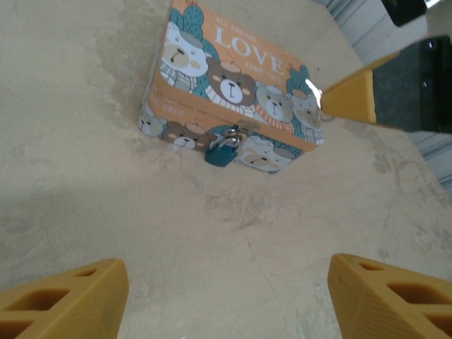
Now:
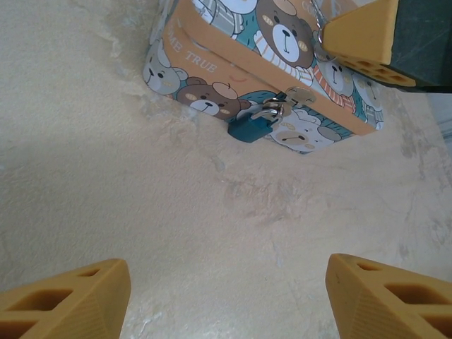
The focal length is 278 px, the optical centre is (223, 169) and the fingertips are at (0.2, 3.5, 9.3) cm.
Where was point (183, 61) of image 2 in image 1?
[162, 111]
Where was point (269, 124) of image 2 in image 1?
[234, 150]
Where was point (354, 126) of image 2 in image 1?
[299, 144]
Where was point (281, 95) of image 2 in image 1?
[236, 127]
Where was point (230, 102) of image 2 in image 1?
[201, 136]
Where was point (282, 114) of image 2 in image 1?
[240, 141]
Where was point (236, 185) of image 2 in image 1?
[213, 198]
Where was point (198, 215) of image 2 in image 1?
[183, 220]
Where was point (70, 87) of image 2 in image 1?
[88, 137]
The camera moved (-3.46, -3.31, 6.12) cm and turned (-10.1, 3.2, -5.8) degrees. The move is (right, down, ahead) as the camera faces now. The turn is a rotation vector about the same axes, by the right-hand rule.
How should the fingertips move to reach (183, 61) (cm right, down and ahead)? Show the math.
Same point in image 1: (162, 111)
Lens distortion: small
Corrected for the turn = (162, 111) rotated by (10.1, -3.2, 5.8) degrees = (151, 49)
Disparity in x = 151 - 183 = -32 px
Pixels from centre = 151 - 223 = -72 px
Depth = (focal length × move right - pixels from centre × move ahead) / disparity = (278 × (-3.46) - (-72) × 6.12) / (-32) = (-961.88 - (-440.64)) / (-32) = -521.24 / (-32) = 16.3 cm
Right of the camera = (x - centre x) × depth / focal length = (183 - 223) × 16.3 / 278 = -2.3 cm
Down from the camera = (y - centre y) × depth / focal length = (61 - 169) × 16.3 / 278 = -6.3 cm
Offset = (right, down, depth) - fingertips = (-2.3, -6.3, 16.3) - (0.2, 3.5, 9.3) = (-2.5, -9.8, 7.0) cm
Would the fingertips close on that exact spot? no
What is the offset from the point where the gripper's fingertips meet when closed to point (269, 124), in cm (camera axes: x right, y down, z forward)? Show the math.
Same point in image 1: (234, 150)
Lens distortion: small
Corrected for the turn = (234, 150) rotated by (10.1, -3.2, 5.8) degrees = (223, 100)
Disparity in x = 223 - 269 = -46 px
Pixels from centre = 223 - 223 = 0 px
Depth = (focal length × move right - pixels from centre × move ahead) / disparity = (278 × (-3.46) - 0 × 6.12) / (-46) = (-961.88 - 0) / (-46) = -961.88 / (-46) = 20.9 cm
Right of the camera = (x - centre x) × depth / focal length = (269 - 223) × 20.9 / 278 = 3.5 cm
Down from the camera = (y - centre y) × depth / focal length = (124 - 169) × 20.9 / 278 = -3.4 cm
Offset = (right, down, depth) - fingertips = (3.5, -3.4, 20.9) - (0.2, 3.5, 9.3) = (3.3, -6.9, 11.6) cm
Would the fingertips close on that exact spot? no
